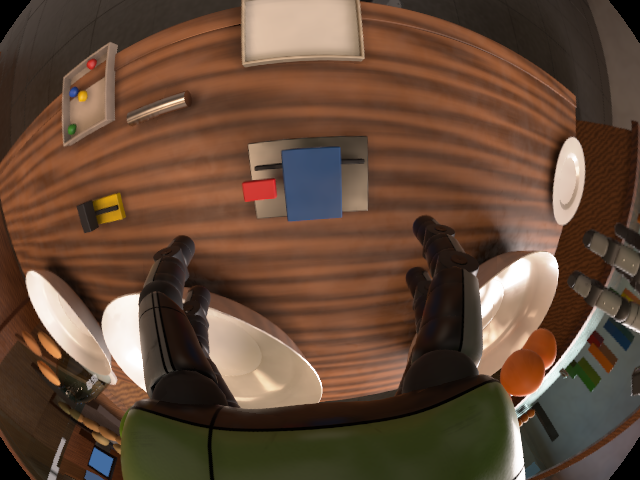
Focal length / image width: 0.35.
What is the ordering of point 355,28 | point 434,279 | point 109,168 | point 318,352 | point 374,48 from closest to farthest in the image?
point 434,279
point 355,28
point 374,48
point 109,168
point 318,352

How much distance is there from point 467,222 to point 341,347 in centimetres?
40.6

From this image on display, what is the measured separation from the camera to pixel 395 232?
0.39 meters

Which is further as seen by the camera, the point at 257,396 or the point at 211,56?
the point at 257,396

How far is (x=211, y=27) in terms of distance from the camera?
0.21 metres

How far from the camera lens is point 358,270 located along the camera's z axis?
41.9 centimetres

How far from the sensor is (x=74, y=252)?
1.118 ft

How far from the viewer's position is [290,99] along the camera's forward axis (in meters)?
0.29

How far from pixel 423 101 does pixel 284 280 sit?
0.40m

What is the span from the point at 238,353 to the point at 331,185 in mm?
460

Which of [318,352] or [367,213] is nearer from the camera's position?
[367,213]

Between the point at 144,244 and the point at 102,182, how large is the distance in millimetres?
165

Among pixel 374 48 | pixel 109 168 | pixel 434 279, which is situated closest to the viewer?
pixel 434 279

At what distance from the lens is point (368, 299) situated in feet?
1.48

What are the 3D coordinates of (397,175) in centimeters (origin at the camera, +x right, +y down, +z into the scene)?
(12.9, -10.7, 35.1)

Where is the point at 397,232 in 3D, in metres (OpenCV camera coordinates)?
(0.140, -0.014, 0.394)

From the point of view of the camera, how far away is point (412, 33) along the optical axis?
24.6 cm

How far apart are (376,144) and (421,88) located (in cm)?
13.4

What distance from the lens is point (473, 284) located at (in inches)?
2.44

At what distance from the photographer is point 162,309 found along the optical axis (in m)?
0.06

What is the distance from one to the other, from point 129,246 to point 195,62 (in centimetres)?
37.5

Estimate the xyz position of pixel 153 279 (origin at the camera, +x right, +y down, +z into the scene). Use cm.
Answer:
(-6.8, 1.6, 7.4)

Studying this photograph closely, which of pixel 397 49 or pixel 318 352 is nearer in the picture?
pixel 397 49
